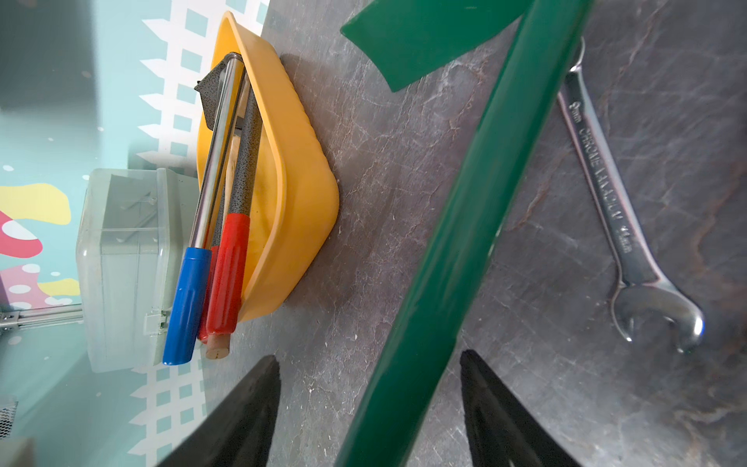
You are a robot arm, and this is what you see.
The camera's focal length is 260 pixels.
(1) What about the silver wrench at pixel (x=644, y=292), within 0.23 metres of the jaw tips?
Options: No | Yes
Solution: Yes
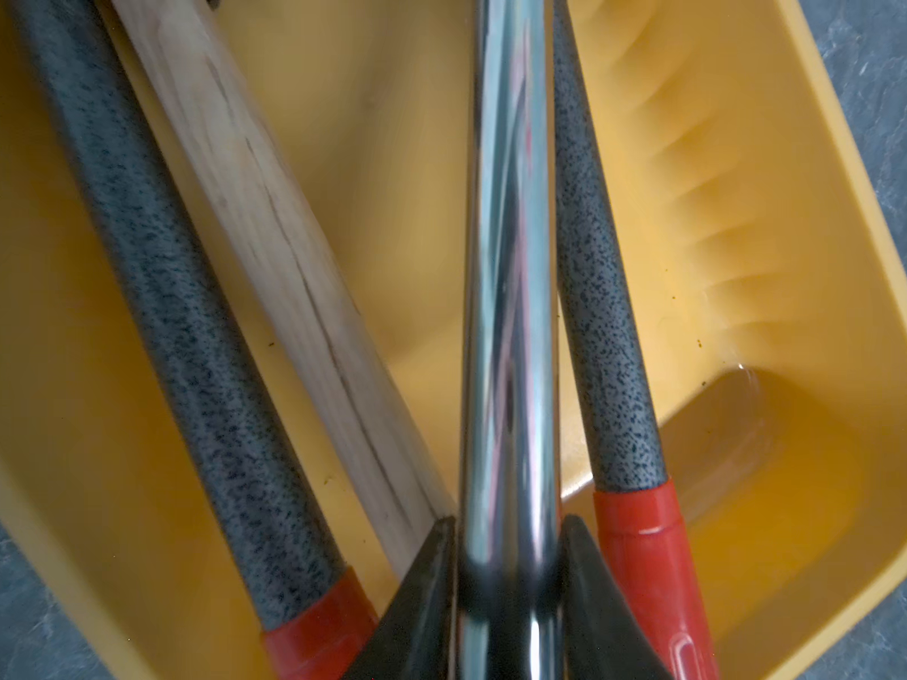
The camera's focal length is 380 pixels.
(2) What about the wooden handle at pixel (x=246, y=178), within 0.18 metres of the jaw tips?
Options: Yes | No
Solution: Yes
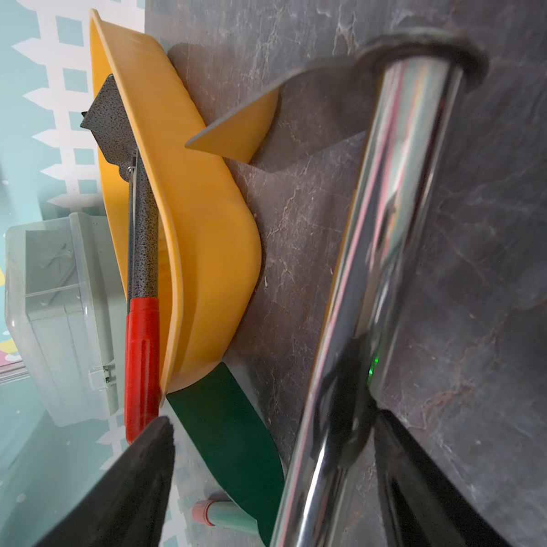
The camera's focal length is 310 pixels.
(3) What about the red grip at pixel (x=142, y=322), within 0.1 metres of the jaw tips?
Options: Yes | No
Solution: No
